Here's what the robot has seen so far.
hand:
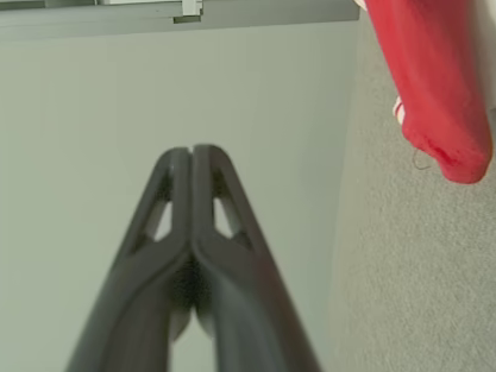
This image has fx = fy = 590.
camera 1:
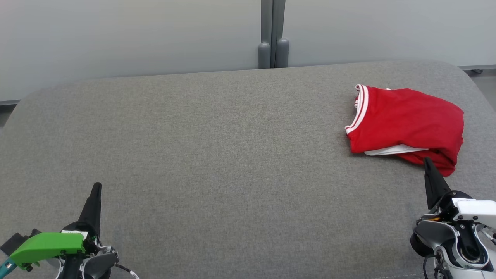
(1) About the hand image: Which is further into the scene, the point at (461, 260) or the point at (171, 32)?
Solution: point at (171, 32)
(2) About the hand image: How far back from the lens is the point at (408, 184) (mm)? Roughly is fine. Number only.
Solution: 325
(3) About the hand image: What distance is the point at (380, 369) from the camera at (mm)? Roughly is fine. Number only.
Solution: 398
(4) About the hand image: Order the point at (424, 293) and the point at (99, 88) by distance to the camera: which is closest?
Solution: point at (424, 293)
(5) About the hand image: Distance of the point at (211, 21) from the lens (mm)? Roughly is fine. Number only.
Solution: 616
